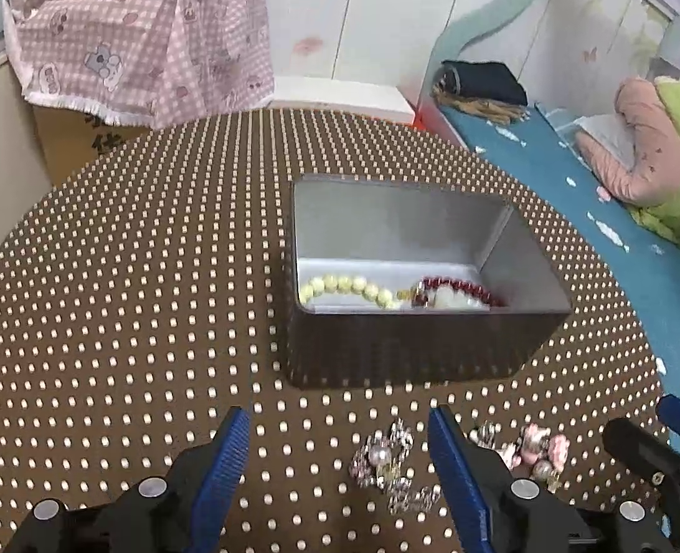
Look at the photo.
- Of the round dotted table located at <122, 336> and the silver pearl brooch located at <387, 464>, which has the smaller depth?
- The silver pearl brooch
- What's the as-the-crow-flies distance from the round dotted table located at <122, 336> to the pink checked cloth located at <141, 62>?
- 71 cm
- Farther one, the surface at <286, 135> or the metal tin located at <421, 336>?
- The surface at <286, 135>
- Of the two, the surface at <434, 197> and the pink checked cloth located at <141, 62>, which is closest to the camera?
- The surface at <434, 197>
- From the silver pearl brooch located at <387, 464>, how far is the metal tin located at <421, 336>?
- 7 cm
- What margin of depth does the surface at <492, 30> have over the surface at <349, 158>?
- 91 cm
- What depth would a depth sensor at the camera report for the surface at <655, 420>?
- 21 cm
